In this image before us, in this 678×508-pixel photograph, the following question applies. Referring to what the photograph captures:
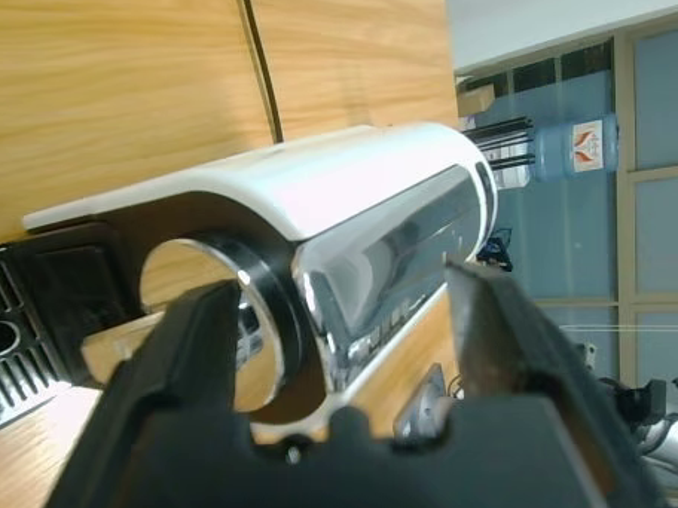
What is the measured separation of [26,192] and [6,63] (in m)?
0.071

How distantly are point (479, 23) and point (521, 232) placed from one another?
49.00 inches

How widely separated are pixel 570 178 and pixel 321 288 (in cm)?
292.1

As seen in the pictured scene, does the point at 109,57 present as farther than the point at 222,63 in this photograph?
No

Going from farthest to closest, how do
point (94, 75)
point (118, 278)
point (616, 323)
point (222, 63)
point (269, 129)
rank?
1. point (616, 323)
2. point (269, 129)
3. point (222, 63)
4. point (94, 75)
5. point (118, 278)

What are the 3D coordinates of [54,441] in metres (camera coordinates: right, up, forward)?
(-0.173, -0.114, 0.254)

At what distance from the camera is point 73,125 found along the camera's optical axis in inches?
11.21

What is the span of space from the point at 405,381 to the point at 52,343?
534mm

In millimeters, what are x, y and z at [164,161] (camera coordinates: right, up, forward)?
(-131, 69, 340)

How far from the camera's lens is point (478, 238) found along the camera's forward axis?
253 mm

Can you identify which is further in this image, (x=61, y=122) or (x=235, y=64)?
(x=235, y=64)

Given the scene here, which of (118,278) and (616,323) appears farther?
(616,323)

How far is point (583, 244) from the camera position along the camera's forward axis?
273.1 centimetres

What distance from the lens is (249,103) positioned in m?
0.423

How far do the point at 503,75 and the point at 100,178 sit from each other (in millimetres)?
2769

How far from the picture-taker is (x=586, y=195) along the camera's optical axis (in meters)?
2.668

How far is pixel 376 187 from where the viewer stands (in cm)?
18.0

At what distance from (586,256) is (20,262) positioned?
3.017 m

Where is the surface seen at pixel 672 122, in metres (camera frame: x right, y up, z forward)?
(1.742, 0.681, 2.409)

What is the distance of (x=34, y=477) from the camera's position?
0.242 metres

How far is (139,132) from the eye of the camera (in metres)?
0.324

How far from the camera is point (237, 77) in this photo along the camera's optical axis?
41.1 centimetres

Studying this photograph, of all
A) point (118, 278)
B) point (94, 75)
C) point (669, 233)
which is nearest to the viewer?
point (118, 278)
